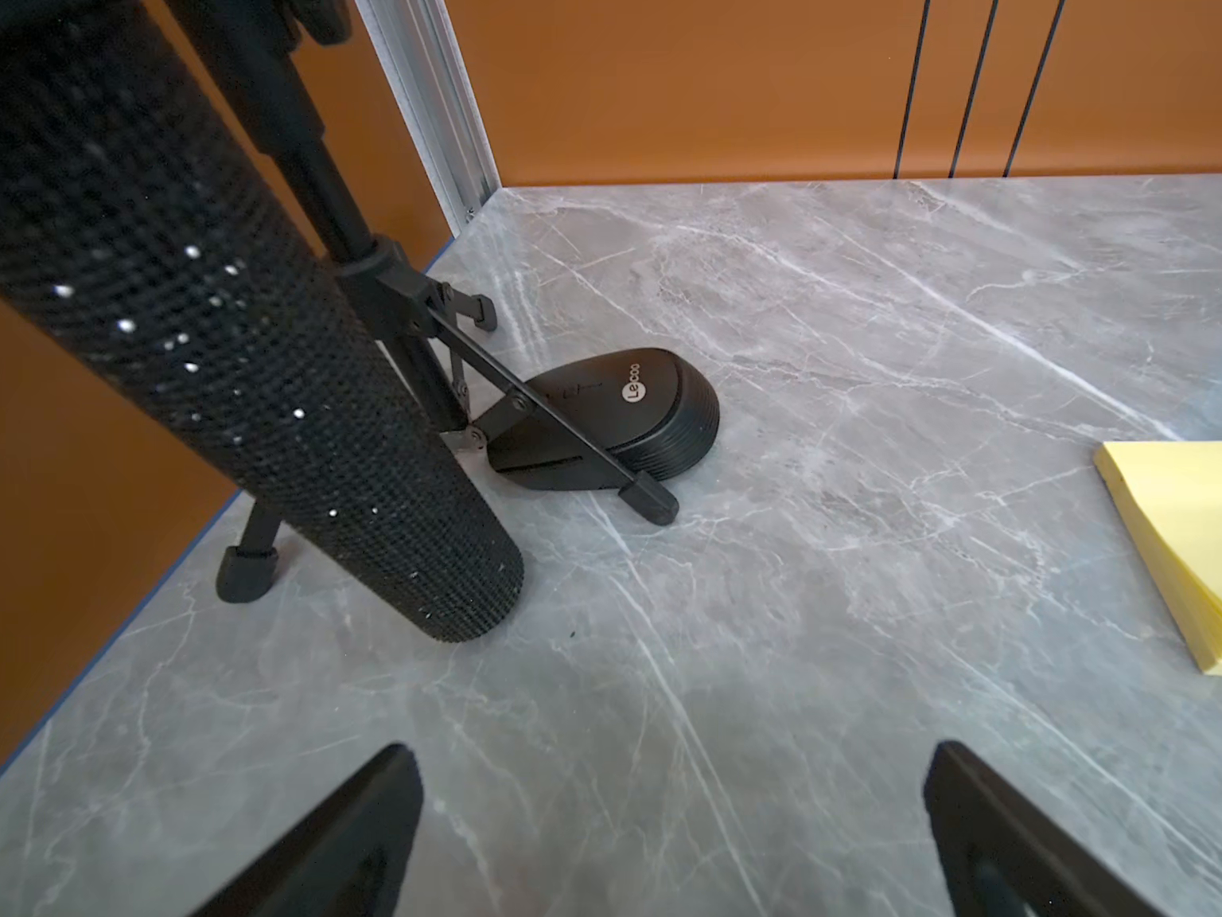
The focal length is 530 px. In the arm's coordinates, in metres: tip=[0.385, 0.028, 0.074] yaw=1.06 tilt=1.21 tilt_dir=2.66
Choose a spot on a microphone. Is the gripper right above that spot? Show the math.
Microphone: at (176, 332)
Going straight down, the gripper lands at: (697, 842)
Offset right in the image ~ -0.072 m
Offset up in the image ~ 0.045 m
Image right, in the arm's axes = (cos(yaw), sin(yaw)) = (cos(1.06), sin(1.06)) = (0.489, 0.872)
Image up, in the arm's axes = (-sin(yaw), cos(yaw)) = (-0.872, 0.489)
Move = offset right * image right + offset up * image up = -0.072 * (0.489, 0.872) + 0.045 * (-0.872, 0.489) = (-0.074, -0.041) m
Target = tip + move = (0.385, 0.028) + (-0.074, -0.041) = (0.311, -0.013) m
Distance to move = sqrt((-0.074)**2 + (-0.041)**2) = 0.085 m
Lined up (within 0.02 m)? 0.085 >= 0.02, so no
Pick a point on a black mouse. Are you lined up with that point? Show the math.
Black mouse: at (633, 414)
Going straight down, the gripper lands at: (697, 842)
Offset right in the image ~ -0.018 m
Offset up in the image ~ 0.124 m
Image right, in the arm's axes = (cos(yaw), sin(yaw)) = (cos(1.06), sin(1.06)) = (0.489, 0.872)
Image up, in the arm's axes = (-sin(yaw), cos(yaw)) = (-0.872, 0.489)
Move = offset right * image right + offset up * image up = -0.018 * (0.489, 0.872) + 0.124 * (-0.872, 0.489) = (-0.117, 0.045) m
Target = tip + move = (0.385, 0.028) + (-0.117, 0.045) = (0.268, 0.073) m
Distance to move = sqrt((-0.117)**2 + 0.045**2) = 0.125 m
Lined up (within 0.02 m)? 0.125 >= 0.02, so no
